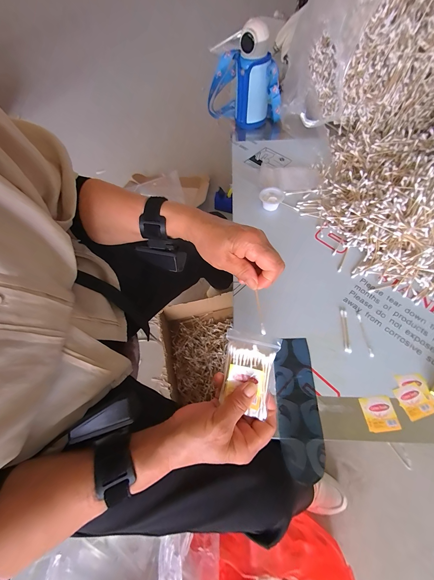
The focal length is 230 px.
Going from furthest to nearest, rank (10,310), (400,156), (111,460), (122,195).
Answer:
(400,156) > (122,195) > (111,460) > (10,310)

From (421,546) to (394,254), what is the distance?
75.8cm

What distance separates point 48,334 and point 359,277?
0.491m

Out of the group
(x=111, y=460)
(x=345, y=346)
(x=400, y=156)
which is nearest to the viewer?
(x=111, y=460)

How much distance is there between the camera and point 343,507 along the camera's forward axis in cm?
60.3

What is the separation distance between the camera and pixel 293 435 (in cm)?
33.7

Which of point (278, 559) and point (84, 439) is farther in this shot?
point (278, 559)

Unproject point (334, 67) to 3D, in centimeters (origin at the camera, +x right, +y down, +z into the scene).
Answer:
(29.1, -55.2, 58.2)

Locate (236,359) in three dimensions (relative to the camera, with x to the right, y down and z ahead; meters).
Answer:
(0.022, 0.081, 0.273)

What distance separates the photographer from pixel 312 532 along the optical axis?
537mm

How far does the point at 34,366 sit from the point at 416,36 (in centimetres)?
91.4

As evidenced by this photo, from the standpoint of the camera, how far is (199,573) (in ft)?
1.590

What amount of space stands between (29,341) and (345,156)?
71.1 cm

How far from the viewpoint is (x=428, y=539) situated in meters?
0.604

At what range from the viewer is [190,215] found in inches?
11.30

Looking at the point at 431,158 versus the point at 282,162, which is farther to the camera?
the point at 282,162

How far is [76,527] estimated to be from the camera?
0.214 m

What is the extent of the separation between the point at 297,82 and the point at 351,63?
0.132 metres

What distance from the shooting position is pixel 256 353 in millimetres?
269

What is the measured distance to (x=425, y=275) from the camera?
424mm

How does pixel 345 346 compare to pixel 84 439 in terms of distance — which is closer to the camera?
pixel 84 439

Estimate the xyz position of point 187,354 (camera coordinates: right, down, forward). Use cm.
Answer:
(-9.9, 21.5, 78.7)

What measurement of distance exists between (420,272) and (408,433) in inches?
10.69
